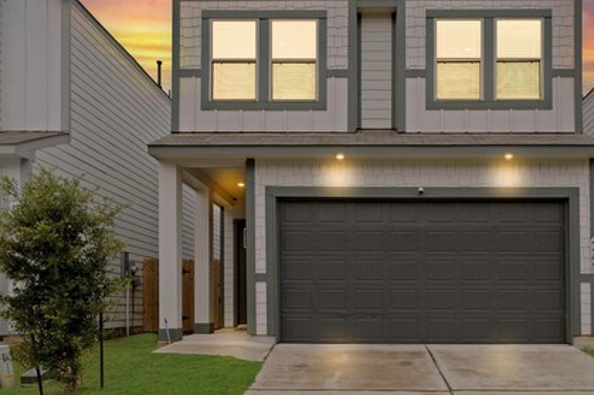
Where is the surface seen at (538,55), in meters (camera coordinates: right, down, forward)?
(4.43, -2.61, 11.75)

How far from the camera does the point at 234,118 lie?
39.7 ft

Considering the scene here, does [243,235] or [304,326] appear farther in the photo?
[243,235]

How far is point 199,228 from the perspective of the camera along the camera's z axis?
13836mm

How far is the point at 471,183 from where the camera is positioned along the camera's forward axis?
11.3 m

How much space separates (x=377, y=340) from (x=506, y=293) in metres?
2.43

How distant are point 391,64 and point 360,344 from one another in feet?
17.4

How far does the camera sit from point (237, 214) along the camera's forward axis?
15322 millimetres

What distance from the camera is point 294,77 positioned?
39.8 feet

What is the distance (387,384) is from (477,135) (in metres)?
5.41

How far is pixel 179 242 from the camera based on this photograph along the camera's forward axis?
38.2 ft

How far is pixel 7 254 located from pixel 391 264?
6.35 meters

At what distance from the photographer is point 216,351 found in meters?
10.3

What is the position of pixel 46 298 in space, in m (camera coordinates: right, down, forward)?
(-2.72, 1.10, 7.29)

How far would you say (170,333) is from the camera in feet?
37.1

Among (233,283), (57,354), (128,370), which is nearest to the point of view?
(57,354)

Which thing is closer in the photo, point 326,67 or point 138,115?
point 326,67

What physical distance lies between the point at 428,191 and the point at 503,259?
1.80 meters

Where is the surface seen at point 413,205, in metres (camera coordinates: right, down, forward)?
(2.08, 0.15, 11.50)

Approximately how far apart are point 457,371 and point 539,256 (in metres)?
3.43

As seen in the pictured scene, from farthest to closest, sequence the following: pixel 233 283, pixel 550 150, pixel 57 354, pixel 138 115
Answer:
pixel 138 115 → pixel 233 283 → pixel 550 150 → pixel 57 354

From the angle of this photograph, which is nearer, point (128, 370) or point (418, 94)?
point (128, 370)

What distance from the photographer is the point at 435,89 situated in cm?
1194
